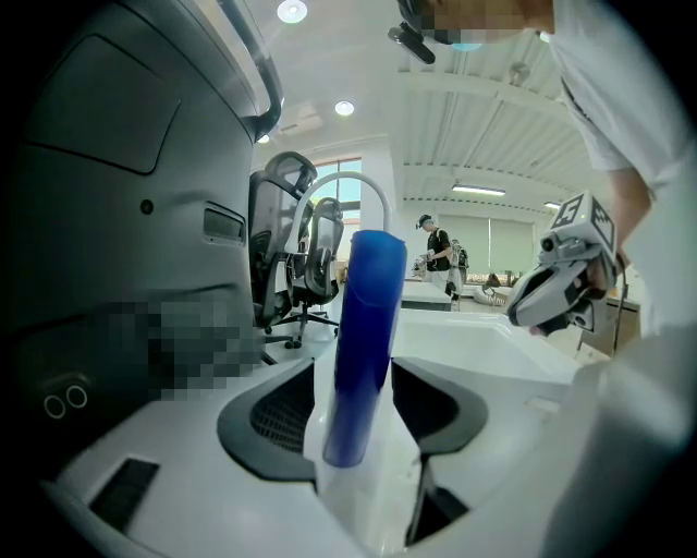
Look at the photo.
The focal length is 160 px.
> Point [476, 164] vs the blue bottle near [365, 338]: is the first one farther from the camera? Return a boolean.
true
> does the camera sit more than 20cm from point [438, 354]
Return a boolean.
true
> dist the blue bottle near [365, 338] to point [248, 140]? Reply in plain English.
Taking depth into account, the blue bottle near [365, 338] and point [248, 140] are 43.5cm apart.
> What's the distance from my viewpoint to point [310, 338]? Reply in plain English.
Seen from the camera, point [310, 338] lies at a depth of 133.1cm.
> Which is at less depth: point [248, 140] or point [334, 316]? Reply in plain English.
Of point [334, 316] and point [248, 140], the one nearer the lens is point [248, 140].
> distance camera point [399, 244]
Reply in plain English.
The depth of point [399, 244] is 8.1cm.
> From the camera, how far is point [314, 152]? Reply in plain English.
Relative to the camera, point [314, 152] sits at a depth of 497.4cm.
